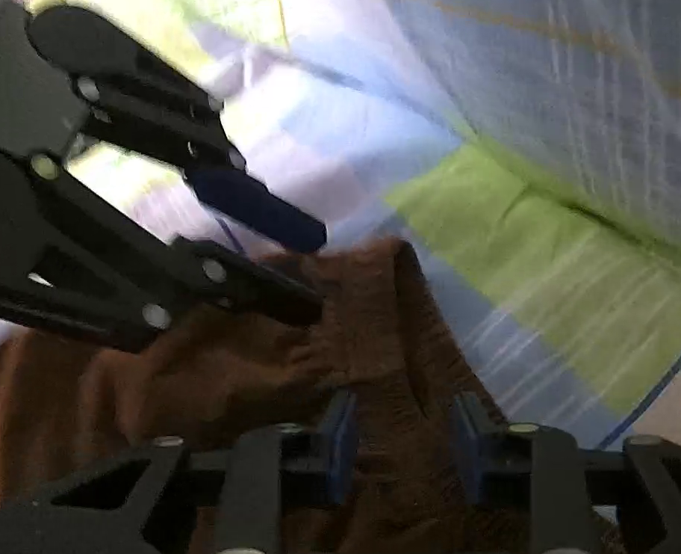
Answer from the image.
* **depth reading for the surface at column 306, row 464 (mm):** 89
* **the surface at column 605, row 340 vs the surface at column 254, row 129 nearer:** surface at column 605, row 340
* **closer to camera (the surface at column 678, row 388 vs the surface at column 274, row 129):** surface at column 678, row 388
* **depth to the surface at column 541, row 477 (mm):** 75
